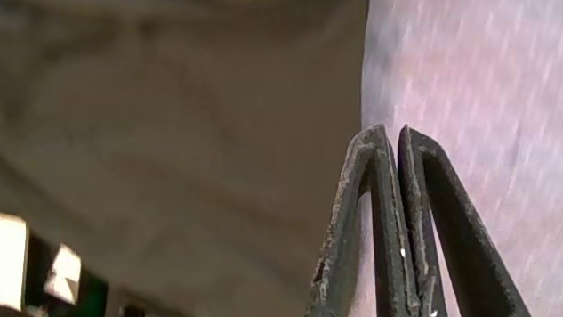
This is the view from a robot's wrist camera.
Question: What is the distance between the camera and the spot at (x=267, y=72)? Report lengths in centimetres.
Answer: 16.7 cm.

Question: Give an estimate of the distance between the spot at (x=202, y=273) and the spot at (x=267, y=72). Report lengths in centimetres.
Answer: 8.5 cm.

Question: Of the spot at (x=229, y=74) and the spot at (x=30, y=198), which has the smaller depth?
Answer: The spot at (x=229, y=74).

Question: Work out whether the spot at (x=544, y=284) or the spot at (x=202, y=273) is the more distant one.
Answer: The spot at (x=202, y=273).

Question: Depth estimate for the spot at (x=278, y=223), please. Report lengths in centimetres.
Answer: 19.0 cm.

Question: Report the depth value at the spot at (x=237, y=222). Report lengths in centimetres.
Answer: 19.8 cm.

